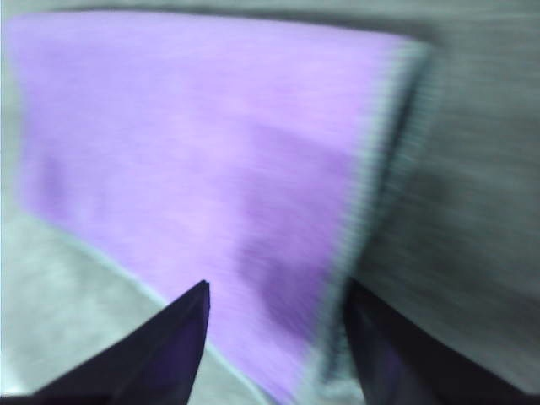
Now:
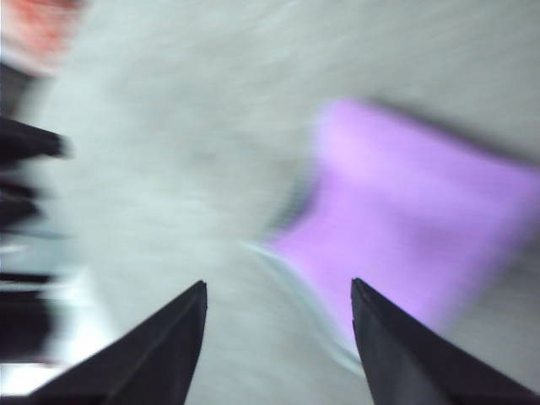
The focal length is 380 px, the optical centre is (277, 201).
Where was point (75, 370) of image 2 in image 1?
on the gripper
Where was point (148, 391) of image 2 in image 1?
on the gripper
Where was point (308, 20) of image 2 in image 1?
out of view
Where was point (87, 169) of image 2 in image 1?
out of view
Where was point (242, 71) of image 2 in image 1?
out of view
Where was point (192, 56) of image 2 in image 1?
out of view
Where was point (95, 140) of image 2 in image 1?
out of view
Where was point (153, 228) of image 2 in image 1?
out of view
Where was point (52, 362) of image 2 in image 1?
out of view
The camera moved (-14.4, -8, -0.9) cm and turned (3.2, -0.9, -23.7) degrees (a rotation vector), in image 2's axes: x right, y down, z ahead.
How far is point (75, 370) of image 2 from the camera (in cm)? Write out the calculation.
Match in image 1: it moves with the camera, so can't triangulate
Depth by eye: about 7.4 cm
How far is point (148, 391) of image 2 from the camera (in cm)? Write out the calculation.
Match in image 1: it moves with the camera, so can't triangulate
Depth by eye: about 7.9 cm
